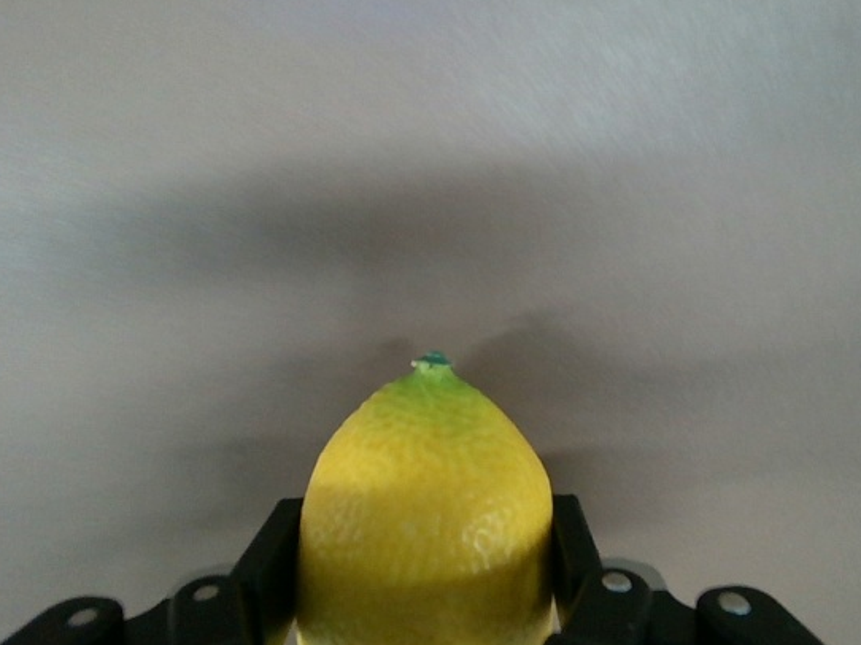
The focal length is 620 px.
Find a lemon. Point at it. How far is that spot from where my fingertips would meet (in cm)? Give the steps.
Where the fingertips would meet: pixel (429, 520), depth ≈ 16.4 cm
Lemon: pixel (424, 560), depth ≈ 11.9 cm
Ahead = object depth − fingertip depth = 11.9 − 16.4 = -4.5 cm
Right of the fingertips ≈ 0.2 cm
Down from the fingertips ≈ -0.9 cm
Total distance = √(ahead² + right² + down²) = √((-4.5)² + 0.2² + (-0.9)²) = 4.6 cm
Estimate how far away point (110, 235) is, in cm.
16.7
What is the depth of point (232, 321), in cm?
17.2
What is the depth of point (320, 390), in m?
0.176
